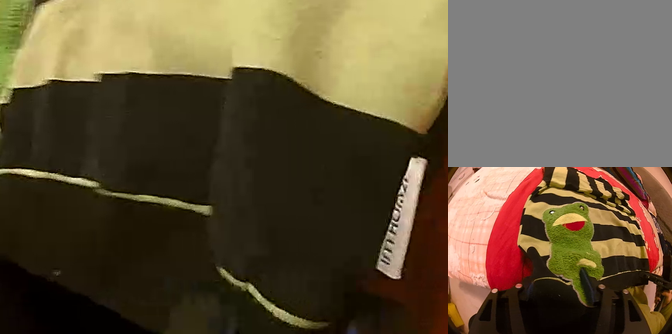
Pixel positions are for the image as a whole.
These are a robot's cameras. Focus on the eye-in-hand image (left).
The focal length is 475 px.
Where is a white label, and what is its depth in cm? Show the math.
Pixel: (399, 224)
Edge pixels: (386, 277), (415, 156)
Size in the image = √((415 − 386)² + (277 − 156)²) = 124 px
Real size ≈ 2.7 cm
Depth = focal length × real size ÷ size in the image = 475 × 2.7 ÷ 124 = 10.3 cm
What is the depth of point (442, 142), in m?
0.105
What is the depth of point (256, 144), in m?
0.104
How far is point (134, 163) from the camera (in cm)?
15.8
